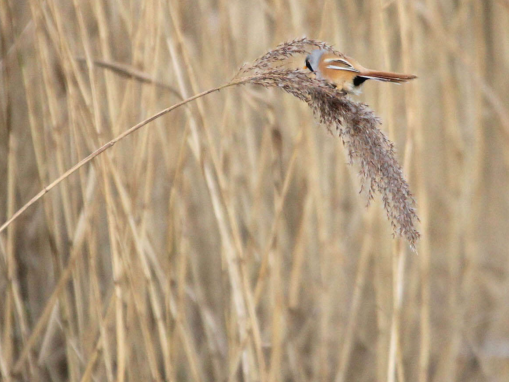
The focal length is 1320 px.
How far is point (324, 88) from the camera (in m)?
1.575
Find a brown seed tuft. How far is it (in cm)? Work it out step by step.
Position in the image: (346, 128)
Edges: (274, 49), (419, 238)
Size in pixels = √((419 − 274)² + (238 − 49)²) = 238 px
True size ≈ 29.0 cm
Distance = focal length × true size / size in pixels = 1320 × 29.0 / 238 = 160.8 cm
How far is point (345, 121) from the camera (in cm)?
159.8
